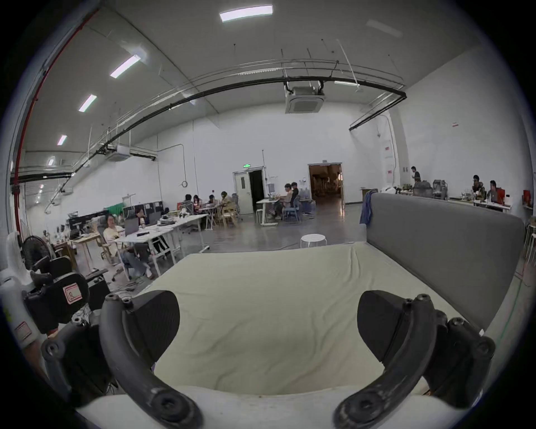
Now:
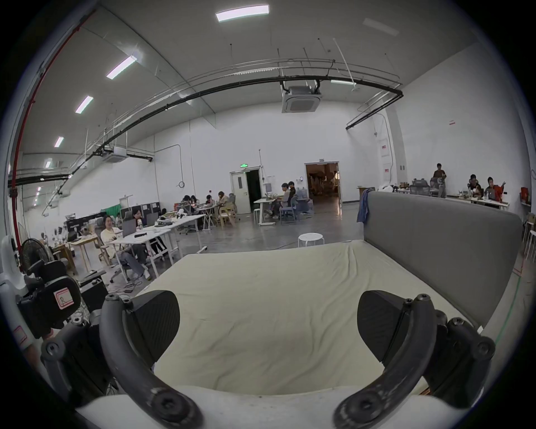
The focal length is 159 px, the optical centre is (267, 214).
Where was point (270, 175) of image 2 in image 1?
[274, 175]
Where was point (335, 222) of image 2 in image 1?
[337, 223]
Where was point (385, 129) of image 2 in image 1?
[388, 130]
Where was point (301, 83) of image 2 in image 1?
[304, 84]
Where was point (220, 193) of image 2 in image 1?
[223, 193]
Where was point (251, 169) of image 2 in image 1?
[254, 169]
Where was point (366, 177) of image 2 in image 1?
[369, 178]
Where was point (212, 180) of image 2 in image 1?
[215, 180]
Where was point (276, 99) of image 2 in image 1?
[280, 99]
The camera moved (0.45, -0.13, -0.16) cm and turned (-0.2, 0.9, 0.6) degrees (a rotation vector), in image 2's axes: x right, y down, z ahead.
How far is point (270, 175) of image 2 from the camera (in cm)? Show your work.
Same point in image 1: (274, 175)
Lens distortion: small
With the camera's turn undone = (274, 175) rotated by (0.2, -0.9, -0.6) degrees = (271, 174)
Shift in x = 271 - 270 = 1 px, too small to triangulate
Depth: about 708.9 cm
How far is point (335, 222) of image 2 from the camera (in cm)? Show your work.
Same point in image 1: (337, 223)
Lens distortion: small
With the camera's turn undone = (337, 223) rotated by (0.2, -0.9, -0.6) degrees = (334, 222)
Shift in x = 334 - 335 = -1 px, too small to triangulate
Depth: about 433.6 cm
